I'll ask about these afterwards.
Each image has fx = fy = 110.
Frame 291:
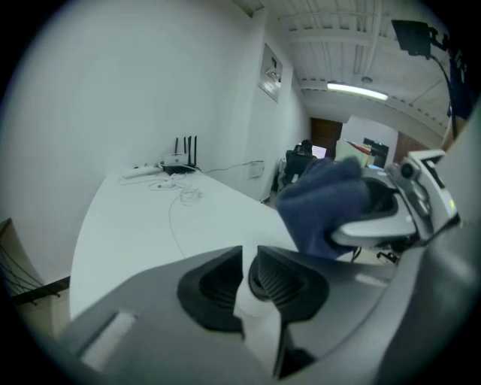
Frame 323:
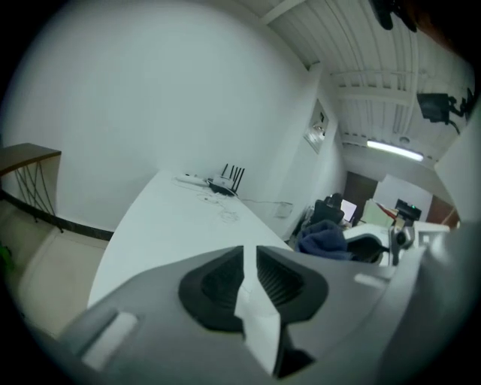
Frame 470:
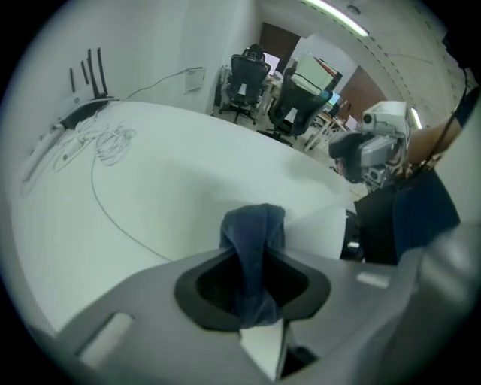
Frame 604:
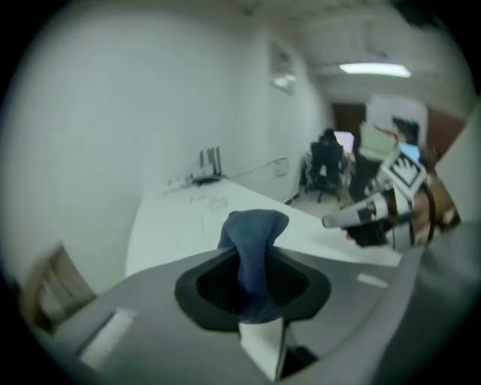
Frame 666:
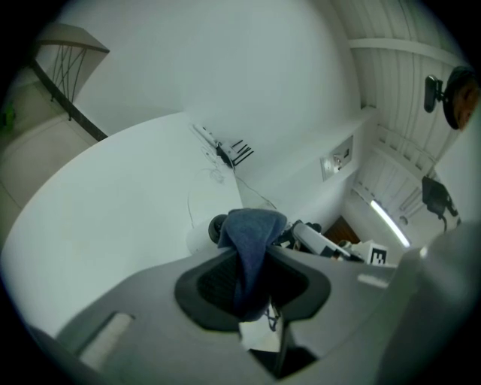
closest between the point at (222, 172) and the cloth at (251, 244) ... The cloth at (251, 244).
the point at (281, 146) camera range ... 44.3 inches.
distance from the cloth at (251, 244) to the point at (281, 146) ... 48.0 inches.
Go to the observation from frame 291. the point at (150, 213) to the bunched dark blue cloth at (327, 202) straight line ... 16.0 inches.
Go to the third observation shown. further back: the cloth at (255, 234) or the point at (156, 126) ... The point at (156, 126).
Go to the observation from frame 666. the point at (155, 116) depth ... 26.2 inches.
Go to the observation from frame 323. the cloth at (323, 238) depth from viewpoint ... 5.2 inches.
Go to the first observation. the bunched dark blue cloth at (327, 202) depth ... 2.6 inches.
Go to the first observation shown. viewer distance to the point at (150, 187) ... 16.5 inches.
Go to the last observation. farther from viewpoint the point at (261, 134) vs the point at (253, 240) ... The point at (261, 134).
